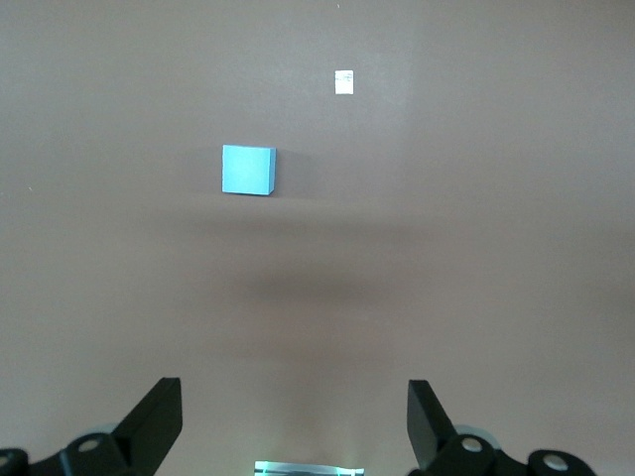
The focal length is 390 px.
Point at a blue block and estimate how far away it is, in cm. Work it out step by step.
Pixel: (248, 166)
Edge pixels: (222, 168), (274, 171)
Size in pixels = sqrt((274 - 222)**2 + (171 - 168)**2) = 52 px
Real size ~ 6.6 cm
Depth = focal length * real size / size in pixels = 390 * 6.6 / 52 = 49.5 cm
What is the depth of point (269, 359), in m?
0.636
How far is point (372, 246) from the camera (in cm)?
58.6
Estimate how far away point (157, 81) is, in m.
0.527
